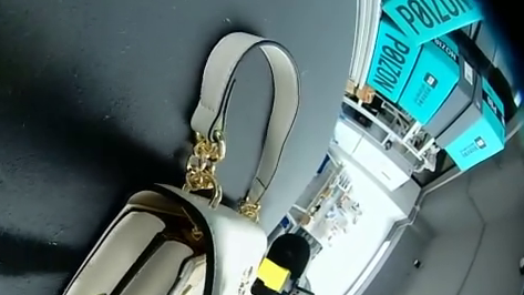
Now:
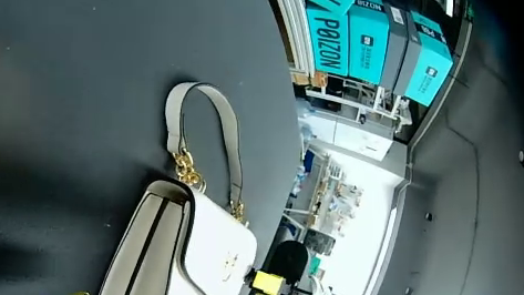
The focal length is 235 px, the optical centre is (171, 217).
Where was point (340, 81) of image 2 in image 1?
[381, 102]
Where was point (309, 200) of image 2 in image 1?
[310, 200]
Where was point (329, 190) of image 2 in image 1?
[332, 197]
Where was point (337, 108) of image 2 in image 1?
[367, 124]
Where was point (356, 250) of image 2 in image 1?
[338, 264]
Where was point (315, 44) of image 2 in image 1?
[375, 59]
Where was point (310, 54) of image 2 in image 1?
[367, 66]
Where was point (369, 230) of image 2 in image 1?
[357, 250]
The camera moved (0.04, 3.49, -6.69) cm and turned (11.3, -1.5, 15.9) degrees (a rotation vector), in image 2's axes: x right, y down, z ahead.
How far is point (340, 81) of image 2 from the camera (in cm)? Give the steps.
Same point in image 1: (381, 102)
Lens distortion: too large to triangulate
Depth ≈ 259.9 cm
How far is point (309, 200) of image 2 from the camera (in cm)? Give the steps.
Same point in image 1: (310, 200)
Lens distortion: too large to triangulate
Depth ≈ 447.7 cm
